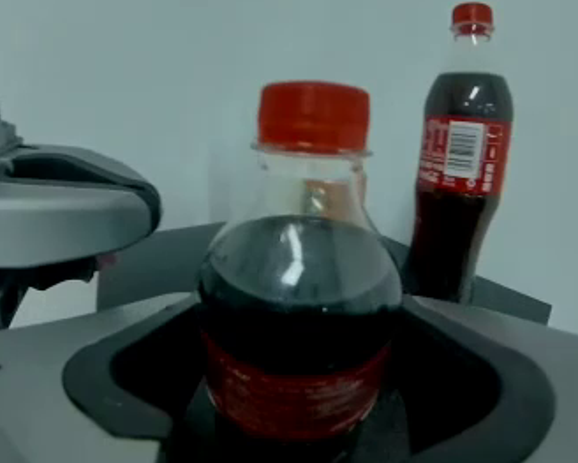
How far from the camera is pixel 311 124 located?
57 mm

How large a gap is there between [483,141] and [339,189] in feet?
0.437

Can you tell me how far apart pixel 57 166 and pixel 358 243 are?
16.5 centimetres

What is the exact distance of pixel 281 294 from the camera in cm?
6.1

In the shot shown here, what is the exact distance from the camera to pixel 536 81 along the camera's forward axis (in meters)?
0.205

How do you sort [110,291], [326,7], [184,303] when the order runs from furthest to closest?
1. [326,7]
2. [110,291]
3. [184,303]

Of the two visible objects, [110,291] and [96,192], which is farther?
[110,291]

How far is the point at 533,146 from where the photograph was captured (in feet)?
0.773

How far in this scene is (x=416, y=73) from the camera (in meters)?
0.320

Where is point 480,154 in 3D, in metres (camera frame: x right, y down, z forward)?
(0.118, -0.042, 0.136)

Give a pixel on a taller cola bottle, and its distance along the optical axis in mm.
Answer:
(466, 171), 143 mm

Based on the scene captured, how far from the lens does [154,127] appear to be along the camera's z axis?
737mm

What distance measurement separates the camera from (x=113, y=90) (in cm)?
62.5

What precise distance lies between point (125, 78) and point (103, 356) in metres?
0.872

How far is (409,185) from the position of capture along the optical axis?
1.279ft

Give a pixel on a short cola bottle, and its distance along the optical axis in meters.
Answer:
[298,328], 0.061 meters

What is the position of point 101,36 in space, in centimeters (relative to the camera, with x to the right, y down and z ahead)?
(-56.3, -53.0, 53.7)

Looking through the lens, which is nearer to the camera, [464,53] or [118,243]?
[118,243]

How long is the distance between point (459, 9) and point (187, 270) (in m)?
0.330
